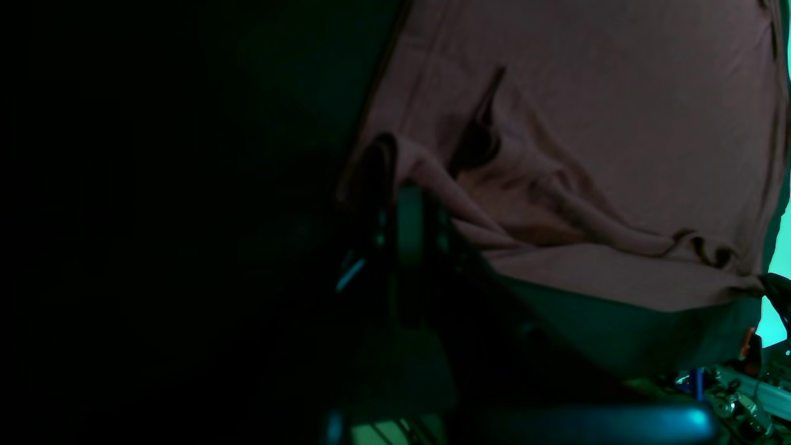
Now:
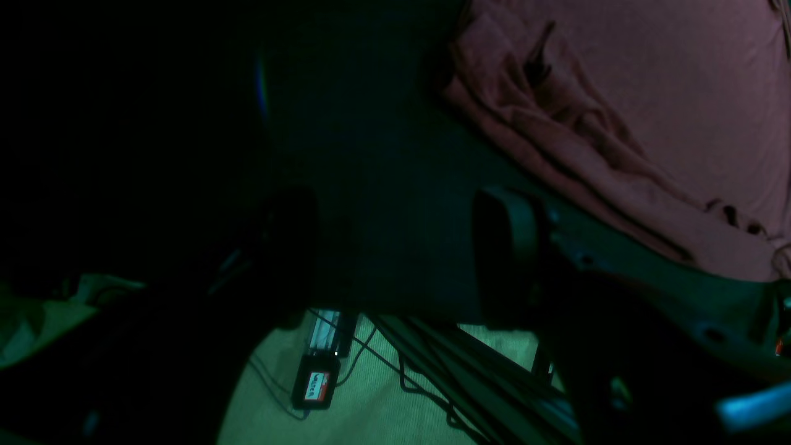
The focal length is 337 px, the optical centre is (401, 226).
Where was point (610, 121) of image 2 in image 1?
[573, 172]
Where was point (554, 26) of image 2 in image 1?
[504, 73]
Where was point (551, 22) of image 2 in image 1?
[501, 68]
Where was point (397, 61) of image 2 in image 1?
[285, 156]
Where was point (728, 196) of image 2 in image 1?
[696, 224]
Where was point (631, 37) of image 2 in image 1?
[601, 69]
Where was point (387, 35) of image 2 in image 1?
[267, 124]
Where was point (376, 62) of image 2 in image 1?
[253, 163]
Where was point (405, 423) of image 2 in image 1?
hidden
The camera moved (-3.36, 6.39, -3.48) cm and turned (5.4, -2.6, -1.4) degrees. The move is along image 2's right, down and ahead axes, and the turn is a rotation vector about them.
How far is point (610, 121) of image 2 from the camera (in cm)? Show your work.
Same point in image 1: (573, 172)
Lens distortion: small
Without the rotation = (573, 172) rotated by (-5.4, 2.6, 1.4) degrees = (592, 208)
Shift in y = 208 - 121 = 87 px
Pixels from centre = 208 - 226 = -18 px
Depth = (focal length * move down - pixels from centre * move ahead) / shift = (337 * 6.39 - (-18) * (-3.48)) / 87 = (2153.43 - 62.64) / 87 = 2090.79 / 87 = 24.0 cm
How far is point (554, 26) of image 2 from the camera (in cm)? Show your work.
Same point in image 1: (504, 73)
Lens distortion: small
Without the rotation = (504, 73) rotated by (-5.4, 2.6, 1.4) degrees = (520, 111)
Shift in y = 111 - 26 = 85 px
Pixels from centre = 111 - 226 = -115 px
Depth = (focal length * move down - pixels from centre * move ahead) / shift = (337 * 6.39 - (-115) * (-3.48)) / 85 = (2153.43 - 400.2) / 85 = 1753.23 / 85 = 20.6 cm
